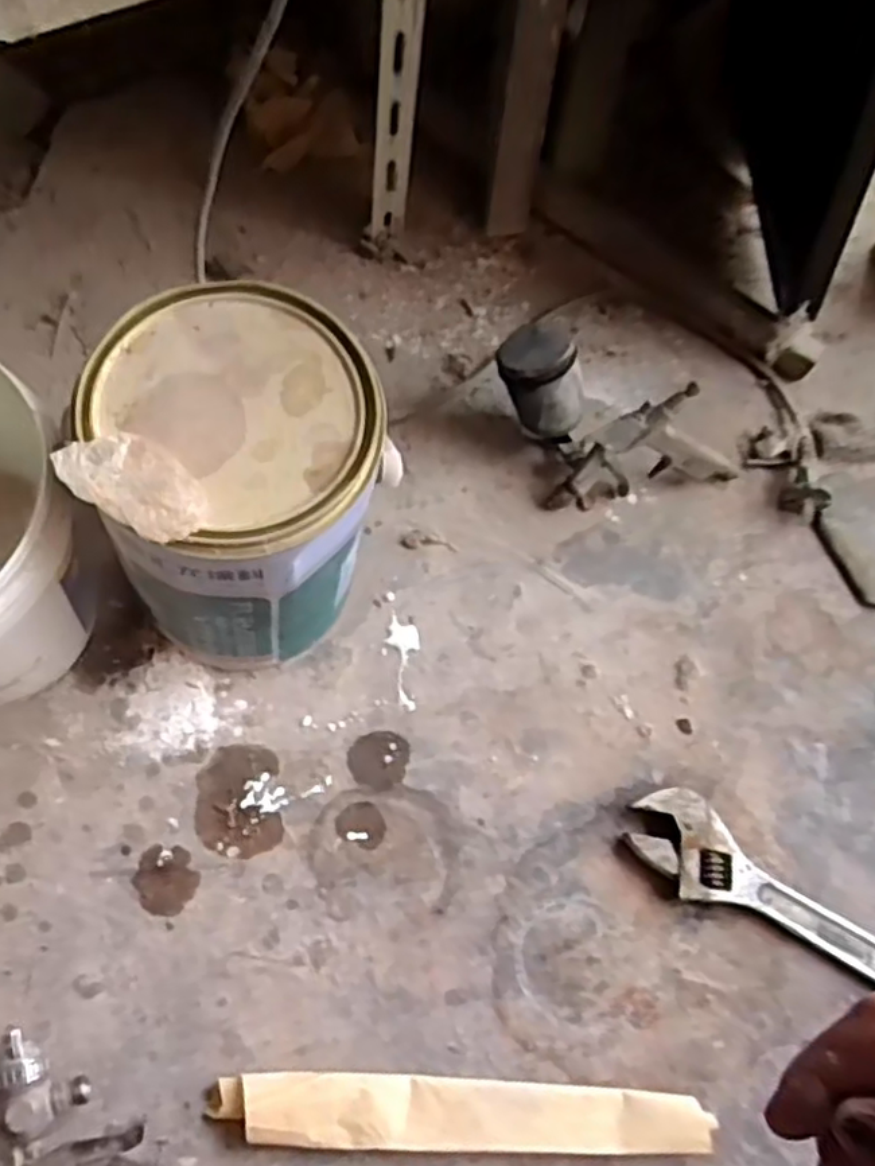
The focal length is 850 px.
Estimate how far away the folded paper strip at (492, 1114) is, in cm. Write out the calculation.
Opposite edges: (206, 1108), (718, 1124)
True size ≈ 31.0 cm
Size in pixels = sqrt((718 - 206)^2 + (1124 - 1108)^2) = 512 px
Depth = focal length * true size / size in pixels = 850 * 31.0 / 512 = 51.5 cm
